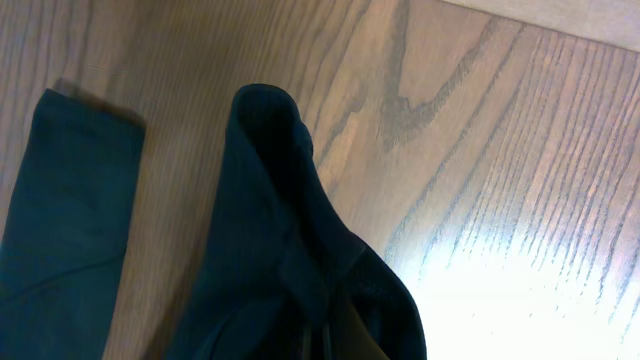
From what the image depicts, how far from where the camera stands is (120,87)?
25.5cm

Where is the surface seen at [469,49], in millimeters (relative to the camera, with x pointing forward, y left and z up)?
(221, -105, 89)

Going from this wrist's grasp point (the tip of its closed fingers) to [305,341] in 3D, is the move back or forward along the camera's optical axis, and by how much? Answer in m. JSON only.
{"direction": "back", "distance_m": 0.035}

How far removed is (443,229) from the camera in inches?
9.04

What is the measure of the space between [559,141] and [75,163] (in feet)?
1.192

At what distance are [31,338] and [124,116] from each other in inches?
8.23

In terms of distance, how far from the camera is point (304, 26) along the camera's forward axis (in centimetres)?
23.4

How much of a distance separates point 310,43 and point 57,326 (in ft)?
1.028

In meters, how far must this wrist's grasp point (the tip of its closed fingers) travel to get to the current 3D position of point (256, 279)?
0.162

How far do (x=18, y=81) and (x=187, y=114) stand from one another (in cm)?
15.1

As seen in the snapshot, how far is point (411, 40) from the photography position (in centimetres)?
22.6

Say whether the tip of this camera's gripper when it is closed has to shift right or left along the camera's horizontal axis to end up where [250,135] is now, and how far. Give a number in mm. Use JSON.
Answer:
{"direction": "left", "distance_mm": 49}

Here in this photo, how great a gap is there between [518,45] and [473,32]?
31 millimetres

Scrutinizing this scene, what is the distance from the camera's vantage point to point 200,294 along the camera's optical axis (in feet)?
0.836

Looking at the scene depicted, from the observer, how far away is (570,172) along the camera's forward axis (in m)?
0.217

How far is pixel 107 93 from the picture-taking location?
25.7 centimetres

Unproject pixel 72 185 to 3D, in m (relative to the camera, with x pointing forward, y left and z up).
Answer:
(0.263, 0.200, -0.006)

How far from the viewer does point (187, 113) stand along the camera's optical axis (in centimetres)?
24.9

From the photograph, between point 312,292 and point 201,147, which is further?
point 201,147

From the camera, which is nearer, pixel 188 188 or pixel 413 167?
pixel 413 167

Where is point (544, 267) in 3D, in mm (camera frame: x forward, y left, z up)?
(223, -158, -62)

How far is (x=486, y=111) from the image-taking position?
0.222m

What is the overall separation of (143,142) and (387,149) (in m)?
0.189

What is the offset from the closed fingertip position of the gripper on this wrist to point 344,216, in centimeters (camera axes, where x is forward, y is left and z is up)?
(14.3, -2.0, 0.7)

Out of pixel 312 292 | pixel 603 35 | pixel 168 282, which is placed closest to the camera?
pixel 312 292

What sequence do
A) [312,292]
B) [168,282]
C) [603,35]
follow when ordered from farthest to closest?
[168,282] > [603,35] > [312,292]

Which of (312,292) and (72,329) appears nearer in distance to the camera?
(312,292)
